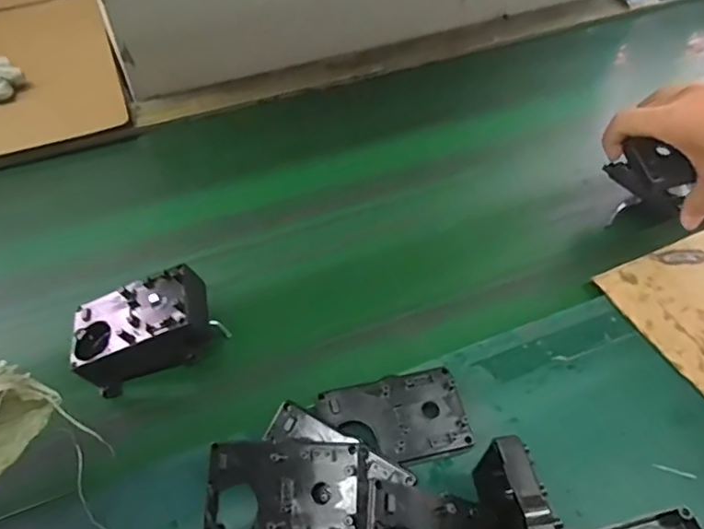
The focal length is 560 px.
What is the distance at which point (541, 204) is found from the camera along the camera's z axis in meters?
0.59

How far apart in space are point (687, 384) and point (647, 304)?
73 mm

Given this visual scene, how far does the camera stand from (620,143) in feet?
1.66

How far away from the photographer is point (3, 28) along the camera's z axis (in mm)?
770

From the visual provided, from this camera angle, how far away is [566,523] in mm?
370

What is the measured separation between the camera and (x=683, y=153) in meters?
0.48

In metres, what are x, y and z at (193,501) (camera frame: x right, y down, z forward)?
(-0.109, 0.163, 0.378)

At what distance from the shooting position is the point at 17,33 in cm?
75.8

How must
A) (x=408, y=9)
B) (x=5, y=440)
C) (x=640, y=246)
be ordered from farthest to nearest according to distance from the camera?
1. (x=408, y=9)
2. (x=640, y=246)
3. (x=5, y=440)

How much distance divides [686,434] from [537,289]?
0.534 ft

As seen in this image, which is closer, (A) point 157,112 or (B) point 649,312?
(B) point 649,312

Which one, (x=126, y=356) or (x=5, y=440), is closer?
(x=5, y=440)

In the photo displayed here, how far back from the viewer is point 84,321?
44.1 cm

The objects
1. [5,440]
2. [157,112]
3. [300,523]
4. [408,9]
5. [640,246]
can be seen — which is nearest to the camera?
[5,440]

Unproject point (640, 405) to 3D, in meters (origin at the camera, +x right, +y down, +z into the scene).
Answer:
(0.214, 0.105, 0.428)

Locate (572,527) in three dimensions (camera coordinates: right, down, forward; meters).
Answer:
(0.143, 0.171, 0.367)

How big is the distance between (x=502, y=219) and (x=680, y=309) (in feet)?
0.59

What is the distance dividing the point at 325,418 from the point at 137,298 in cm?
17.4

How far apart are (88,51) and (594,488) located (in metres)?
0.75

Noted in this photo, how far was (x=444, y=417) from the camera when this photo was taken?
15.49 inches

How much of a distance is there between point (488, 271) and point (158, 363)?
31.9cm

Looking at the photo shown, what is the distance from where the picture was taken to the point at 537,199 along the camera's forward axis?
1.938ft
